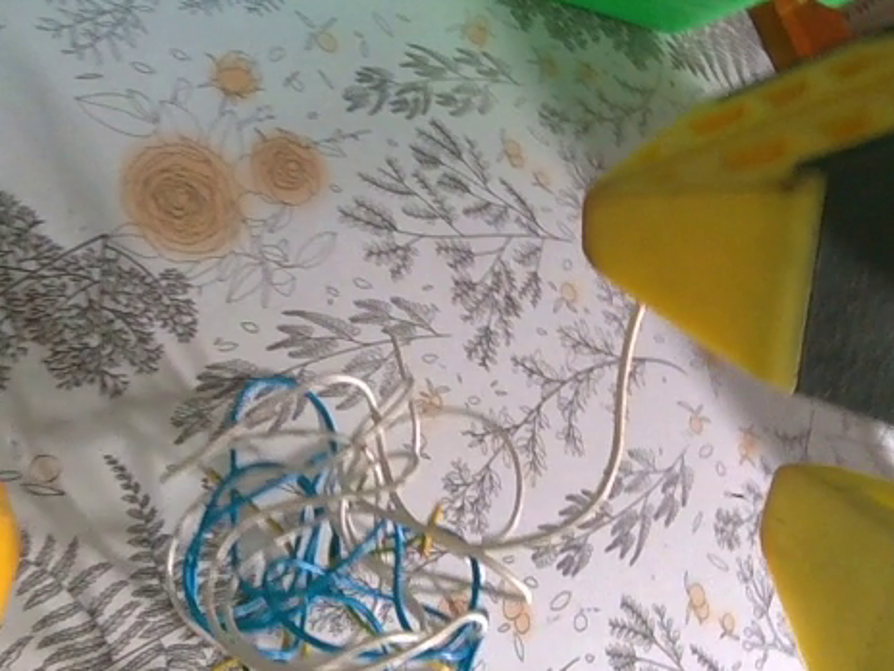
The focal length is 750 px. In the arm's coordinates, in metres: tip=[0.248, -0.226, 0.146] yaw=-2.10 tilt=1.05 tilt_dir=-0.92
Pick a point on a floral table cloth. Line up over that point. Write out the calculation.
Floral table cloth: pixel (116, 143)
Going straight down, the gripper lands at: (106, 573)
Gap right in the picture: about -0.017 m
Gap up in the picture: about 0.123 m
Picture right, in the arm's axes = (cos(yaw), sin(yaw)) = (cos(-2.10), sin(-2.10)) = (-0.505, -0.863)
Picture up, in the arm's axes = (-sin(yaw), cos(yaw)) = (0.863, -0.505)
Move = gap right * picture right + gap up * picture up = -0.017 * (-0.505, -0.863) + 0.123 * (0.863, -0.505) = (0.115, -0.047) m
New position = tip + move = (0.248, -0.226) + (0.115, -0.047) = (0.363, -0.273) m
Length of the move = sqrt(0.115^2 + (-0.047)^2) = 0.124 m
Already lined up (within 0.02 m)? 0.124 >= 0.02, so no
